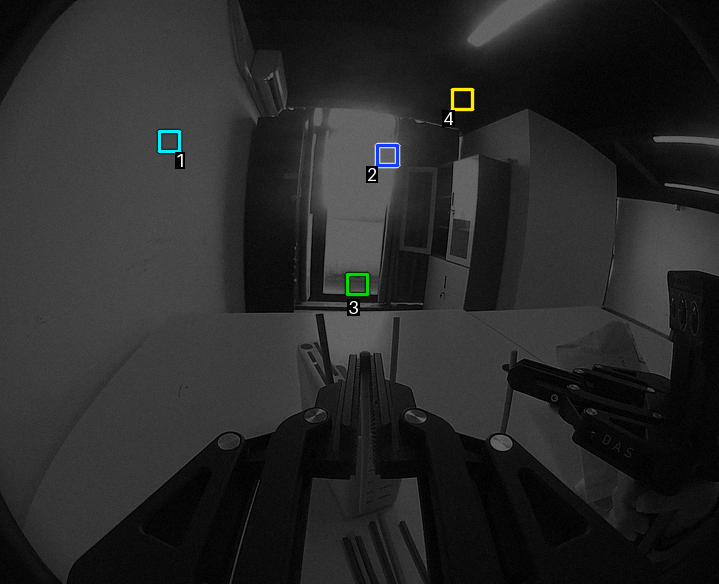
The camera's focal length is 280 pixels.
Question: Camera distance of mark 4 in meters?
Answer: The camera is 2.18 metres from mark 4.

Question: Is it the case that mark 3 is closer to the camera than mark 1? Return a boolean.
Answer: false

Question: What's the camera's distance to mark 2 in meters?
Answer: 2.86 metres, roughly.

